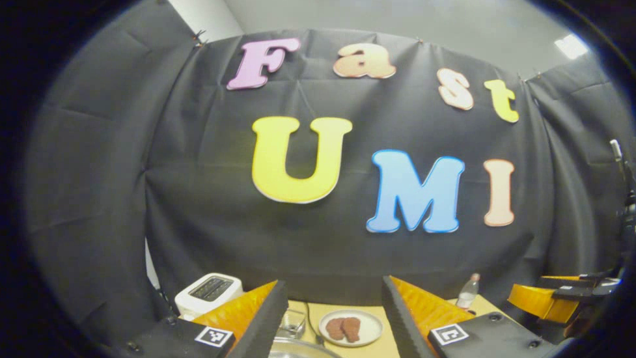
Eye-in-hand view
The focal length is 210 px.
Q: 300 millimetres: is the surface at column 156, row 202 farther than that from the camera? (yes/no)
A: yes
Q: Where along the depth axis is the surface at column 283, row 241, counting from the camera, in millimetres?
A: 714 millimetres
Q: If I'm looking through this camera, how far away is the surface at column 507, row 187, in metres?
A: 0.64 metres
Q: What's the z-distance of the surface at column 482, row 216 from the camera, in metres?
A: 0.65 metres
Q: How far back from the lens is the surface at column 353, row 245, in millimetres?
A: 696 millimetres
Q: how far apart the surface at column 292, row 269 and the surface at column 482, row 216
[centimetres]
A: 81 centimetres
